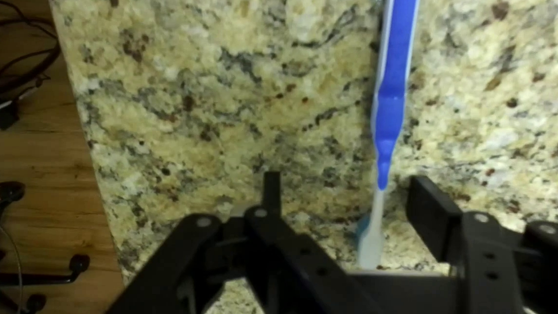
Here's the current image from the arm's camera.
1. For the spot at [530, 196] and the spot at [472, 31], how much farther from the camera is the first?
~3.3 cm
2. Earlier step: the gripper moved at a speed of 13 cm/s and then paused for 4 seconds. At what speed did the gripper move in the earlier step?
The gripper moved at 13 cm/s.
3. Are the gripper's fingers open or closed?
The gripper is open, with a gap between its black fingers.
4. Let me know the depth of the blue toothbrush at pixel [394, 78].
~13.2 cm
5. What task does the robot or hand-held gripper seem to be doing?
It seems to be reaching to pick up a blue and white toothbrush from a speckled countertop.
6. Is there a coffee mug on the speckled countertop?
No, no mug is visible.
